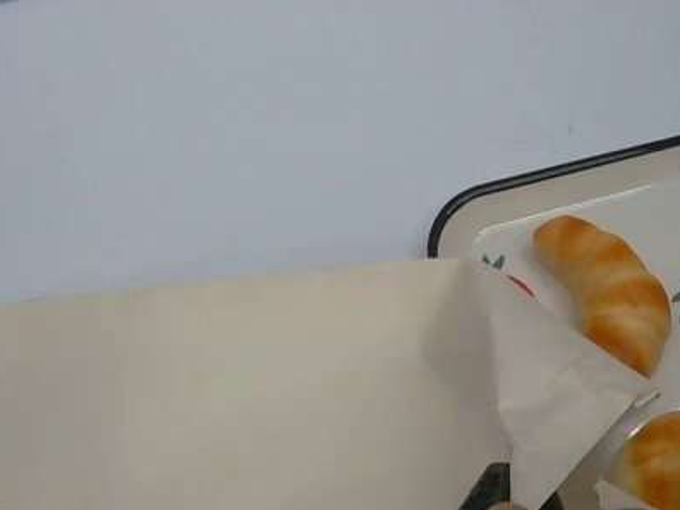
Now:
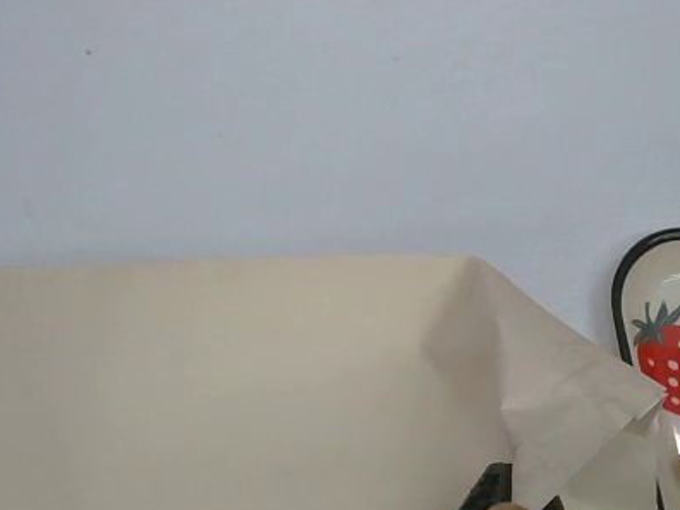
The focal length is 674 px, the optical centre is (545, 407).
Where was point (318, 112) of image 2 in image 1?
[121, 134]
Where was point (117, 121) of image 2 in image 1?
out of view
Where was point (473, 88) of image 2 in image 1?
[271, 88]
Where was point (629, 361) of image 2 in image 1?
hidden
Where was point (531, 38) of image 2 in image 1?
[322, 32]
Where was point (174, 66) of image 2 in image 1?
out of view
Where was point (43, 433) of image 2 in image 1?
out of view
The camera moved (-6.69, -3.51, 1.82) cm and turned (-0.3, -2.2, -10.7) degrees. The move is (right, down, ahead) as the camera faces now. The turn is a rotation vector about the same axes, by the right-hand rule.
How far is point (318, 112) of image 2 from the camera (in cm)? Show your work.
Same point in image 1: (121, 134)
Lens distortion: too large to triangulate
Depth ≈ 35.8 cm
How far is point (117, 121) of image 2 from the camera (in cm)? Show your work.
Same point in image 1: out of view, so can't triangulate
Depth ≈ 33.9 cm
